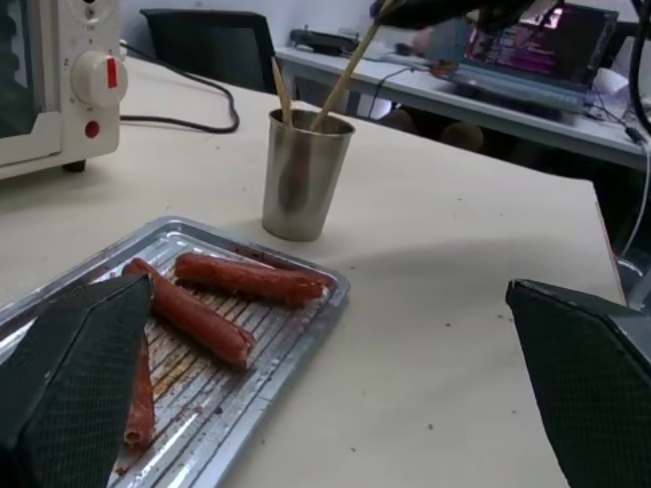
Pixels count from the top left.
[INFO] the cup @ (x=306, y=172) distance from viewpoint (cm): 37.7
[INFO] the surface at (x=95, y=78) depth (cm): 36.9
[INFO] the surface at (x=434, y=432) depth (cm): 24.4
